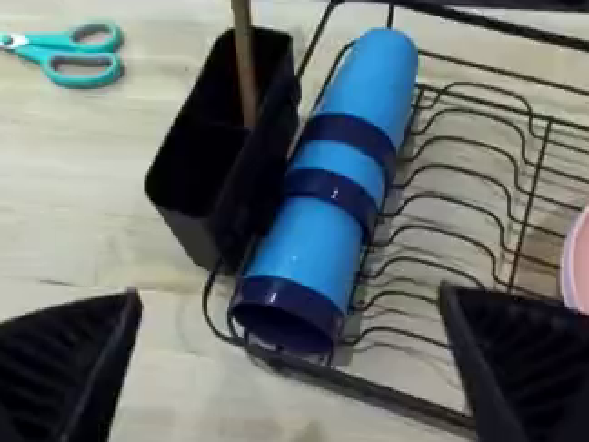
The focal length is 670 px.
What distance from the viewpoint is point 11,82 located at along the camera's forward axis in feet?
2.065

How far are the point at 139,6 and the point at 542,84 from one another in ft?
1.293

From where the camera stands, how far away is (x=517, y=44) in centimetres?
62.5

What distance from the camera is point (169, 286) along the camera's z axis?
1.733 feet

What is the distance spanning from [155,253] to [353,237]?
0.177 metres

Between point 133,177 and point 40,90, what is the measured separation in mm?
139

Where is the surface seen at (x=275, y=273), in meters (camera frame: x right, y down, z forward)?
(-0.013, 0.034, 0.428)

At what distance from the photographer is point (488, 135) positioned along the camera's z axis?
580 millimetres

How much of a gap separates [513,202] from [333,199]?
0.178m

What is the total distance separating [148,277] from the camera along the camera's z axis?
0.533m

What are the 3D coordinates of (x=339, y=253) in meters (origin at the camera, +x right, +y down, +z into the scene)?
(0.029, 0.022, 0.444)

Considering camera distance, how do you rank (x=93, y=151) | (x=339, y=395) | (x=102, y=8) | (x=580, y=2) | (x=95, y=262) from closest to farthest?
(x=339, y=395) < (x=95, y=262) < (x=93, y=151) < (x=102, y=8) < (x=580, y=2)

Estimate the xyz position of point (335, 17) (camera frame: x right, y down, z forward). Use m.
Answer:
(0.039, -0.198, 0.655)

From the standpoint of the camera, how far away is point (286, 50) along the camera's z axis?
47.9 centimetres

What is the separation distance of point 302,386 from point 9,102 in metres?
0.381

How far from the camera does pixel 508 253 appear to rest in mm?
528

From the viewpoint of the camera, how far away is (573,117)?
0.587m

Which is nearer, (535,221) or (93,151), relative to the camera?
(535,221)

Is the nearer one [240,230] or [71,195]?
[240,230]

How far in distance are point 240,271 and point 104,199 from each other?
0.474 ft

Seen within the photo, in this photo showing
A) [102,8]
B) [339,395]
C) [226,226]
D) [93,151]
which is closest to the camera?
[226,226]

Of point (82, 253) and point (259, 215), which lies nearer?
point (259, 215)

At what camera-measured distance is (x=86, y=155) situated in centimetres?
58.9
